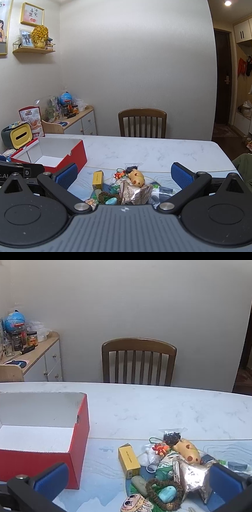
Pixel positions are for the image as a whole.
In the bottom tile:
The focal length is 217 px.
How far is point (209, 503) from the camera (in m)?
0.40
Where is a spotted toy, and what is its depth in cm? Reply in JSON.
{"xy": [187, 448], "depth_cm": 47.1}
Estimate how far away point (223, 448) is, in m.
0.54
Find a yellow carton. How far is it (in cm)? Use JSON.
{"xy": [129, 461], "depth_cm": 44.6}
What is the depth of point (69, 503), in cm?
38.0
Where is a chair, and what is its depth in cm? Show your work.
Location: (139, 361)
Edges: (101, 359), (174, 363)
Apparent size = sqrt((174 - 101)^2 + (363 - 359)^2) = 73 px
Real size: about 43.9 cm
Depth = focal length * real size / apparent size = 217 * 43.9 / 73 = 130.5 cm
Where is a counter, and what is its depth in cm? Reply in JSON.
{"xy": [174, 405], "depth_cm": 70.1}
